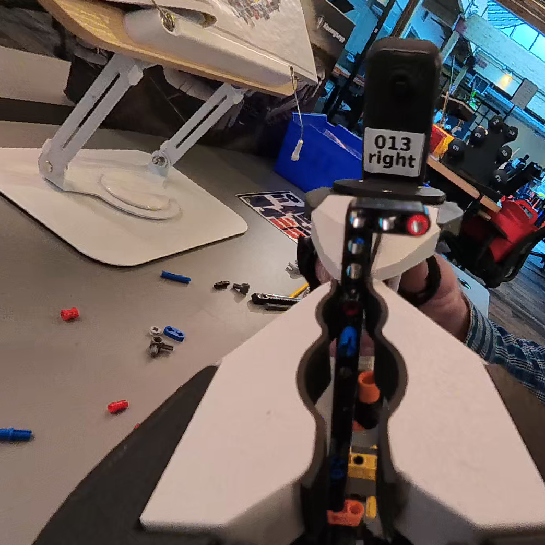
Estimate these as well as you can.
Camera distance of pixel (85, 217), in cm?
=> About 41.3 cm.
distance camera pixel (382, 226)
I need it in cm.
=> About 13.0 cm.
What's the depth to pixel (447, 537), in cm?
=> About 5.6 cm.
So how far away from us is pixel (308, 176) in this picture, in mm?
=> About 766 mm.
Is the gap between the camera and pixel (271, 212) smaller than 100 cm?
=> Yes.
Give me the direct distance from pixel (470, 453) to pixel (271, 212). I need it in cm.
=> About 58.0 cm.
